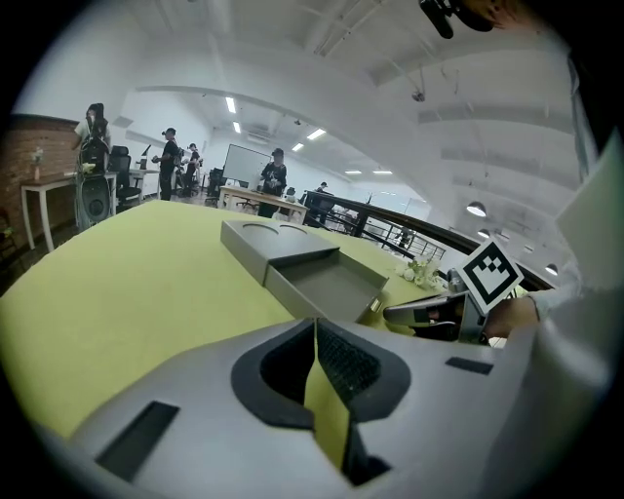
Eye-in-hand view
Input: I need the actual distance from the spot at pixel (196,340) to the spot at pixel (232,214), not the on-screen one.
(a) 100.0 centimeters (b) 52.1 centimeters
Output: (b) 52.1 centimeters
Input: Camera-to-spot at pixel (287,315) range?
(a) 39.6 centimeters (b) 18.4 centimeters
Output: (b) 18.4 centimeters
Input: Could you figure out which of the spot at pixel (423,302) and the spot at pixel (196,340) is farther away?
(a) the spot at pixel (423,302) (b) the spot at pixel (196,340)
Output: (a) the spot at pixel (423,302)
